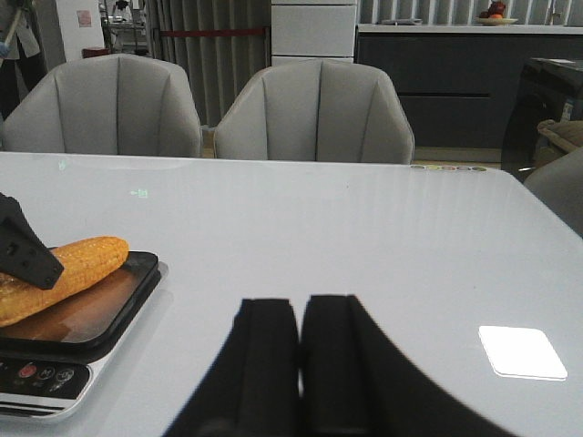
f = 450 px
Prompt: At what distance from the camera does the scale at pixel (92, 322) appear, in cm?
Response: 36.1 cm

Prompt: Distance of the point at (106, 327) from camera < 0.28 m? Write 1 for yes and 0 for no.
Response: 0

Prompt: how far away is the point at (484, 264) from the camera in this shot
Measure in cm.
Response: 52.1 cm

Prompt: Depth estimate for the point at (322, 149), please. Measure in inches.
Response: 46.0 in

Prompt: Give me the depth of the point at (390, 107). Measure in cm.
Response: 105.0 cm

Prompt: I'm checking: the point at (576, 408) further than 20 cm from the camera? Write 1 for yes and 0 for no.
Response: 1

